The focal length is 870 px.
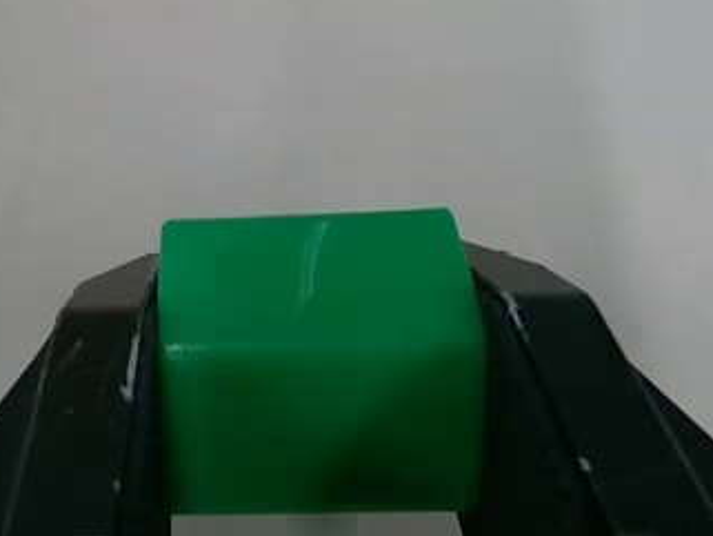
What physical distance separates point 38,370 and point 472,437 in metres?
0.037

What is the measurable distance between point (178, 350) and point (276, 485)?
0.60 inches

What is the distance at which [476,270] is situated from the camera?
0.082 meters

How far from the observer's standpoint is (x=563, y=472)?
0.065 m

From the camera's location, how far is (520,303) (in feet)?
0.246

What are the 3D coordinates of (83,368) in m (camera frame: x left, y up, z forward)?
(0.021, -0.008, 0.065)

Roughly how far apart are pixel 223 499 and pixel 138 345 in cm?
1.8

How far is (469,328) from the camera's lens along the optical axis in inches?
2.99

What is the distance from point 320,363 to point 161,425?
1.5cm

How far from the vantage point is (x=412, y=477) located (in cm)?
7.9

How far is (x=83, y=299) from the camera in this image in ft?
0.244

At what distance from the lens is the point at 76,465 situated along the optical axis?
2.39 inches

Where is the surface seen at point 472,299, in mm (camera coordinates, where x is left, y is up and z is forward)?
(-10, -3, 78)

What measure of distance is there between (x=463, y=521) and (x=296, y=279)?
28 millimetres

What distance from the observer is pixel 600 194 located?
0.495ft

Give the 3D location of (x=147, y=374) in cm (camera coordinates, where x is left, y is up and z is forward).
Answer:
(1.7, -0.9, 6.9)

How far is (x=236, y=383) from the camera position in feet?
0.243
